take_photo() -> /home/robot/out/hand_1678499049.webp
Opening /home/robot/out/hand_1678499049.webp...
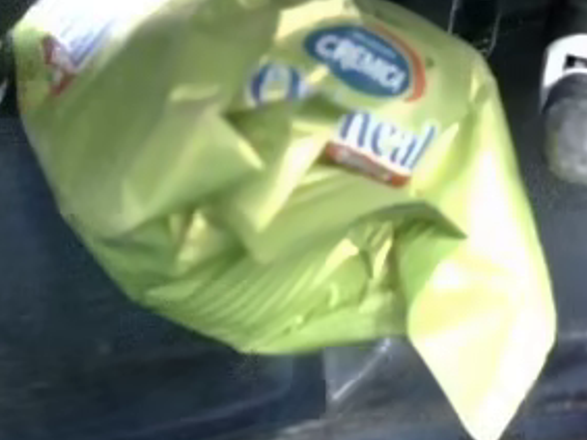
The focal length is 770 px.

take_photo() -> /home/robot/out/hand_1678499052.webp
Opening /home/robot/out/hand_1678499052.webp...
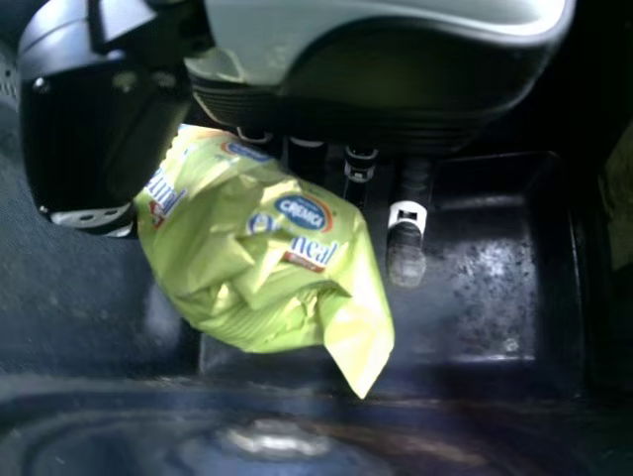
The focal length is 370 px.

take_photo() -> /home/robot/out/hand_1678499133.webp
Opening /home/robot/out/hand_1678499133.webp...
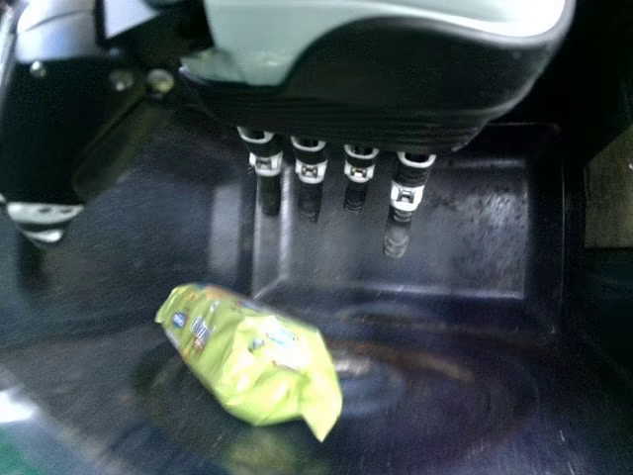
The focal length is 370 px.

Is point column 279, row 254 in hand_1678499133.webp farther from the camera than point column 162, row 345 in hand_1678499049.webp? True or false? true
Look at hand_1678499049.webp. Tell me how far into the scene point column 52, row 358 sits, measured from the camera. ~280 mm
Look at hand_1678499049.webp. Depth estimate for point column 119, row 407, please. ~296 mm
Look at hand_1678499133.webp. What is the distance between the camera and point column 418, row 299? ~346 mm
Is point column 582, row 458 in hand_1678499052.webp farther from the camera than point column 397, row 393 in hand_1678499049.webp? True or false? false
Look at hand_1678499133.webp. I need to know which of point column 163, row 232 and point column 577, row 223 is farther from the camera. point column 163, row 232
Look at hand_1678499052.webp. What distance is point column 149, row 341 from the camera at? ~252 mm
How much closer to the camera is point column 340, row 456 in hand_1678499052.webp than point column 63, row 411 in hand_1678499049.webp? 145 mm
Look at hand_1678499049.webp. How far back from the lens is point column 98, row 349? ~299 mm
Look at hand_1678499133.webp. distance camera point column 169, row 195 ~292 mm
